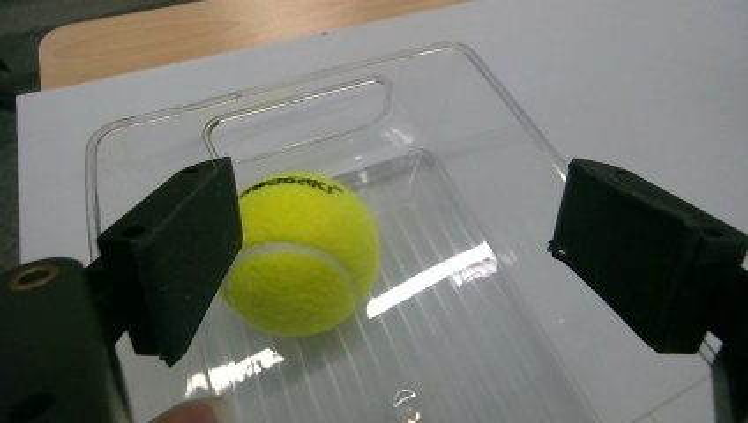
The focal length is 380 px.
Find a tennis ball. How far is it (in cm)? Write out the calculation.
Location: (302, 274)
Edge pixels: (288, 335), (320, 176)
Size in pixels = √((320 − 288)² + (335 − 176)²) = 162 px
Real size ≈ 6.0 cm
Depth = focal length × real size / size in pixels = 380 × 6.0 / 162 = 14.1 cm
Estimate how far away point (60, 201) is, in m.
0.206
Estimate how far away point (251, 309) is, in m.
0.134
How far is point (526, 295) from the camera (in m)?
0.191
